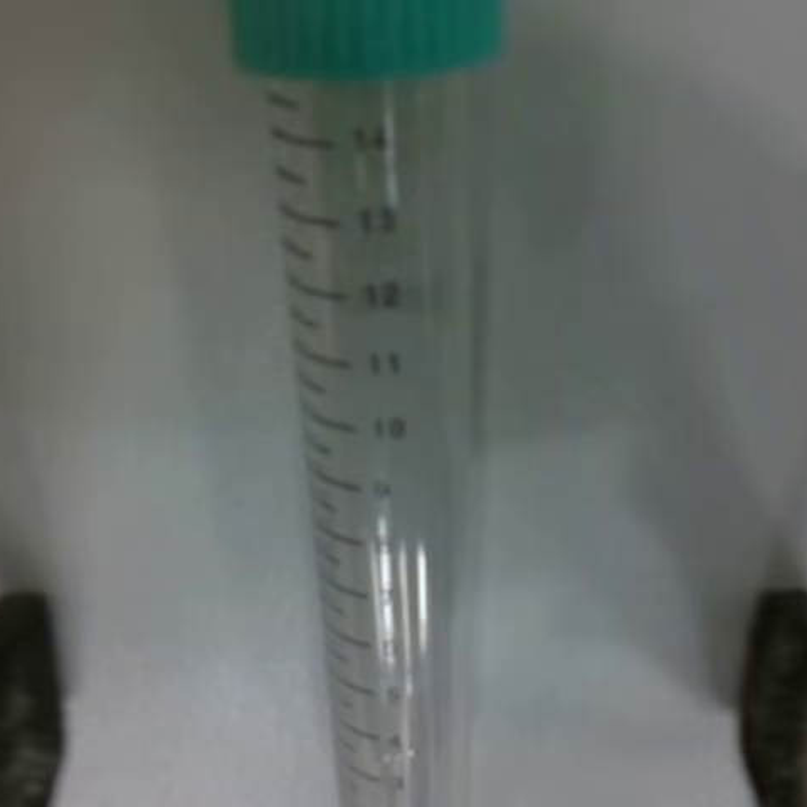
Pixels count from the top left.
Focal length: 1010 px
Input: how much distance between gripper fingers and the test tube at (367, 473)
Roughly is fine.
Output: I estimate 30mm.
Input: how much distance between gripper fingers and the teal cap at (367, 34)
Roughly is fine.
Output: I estimate 73mm.
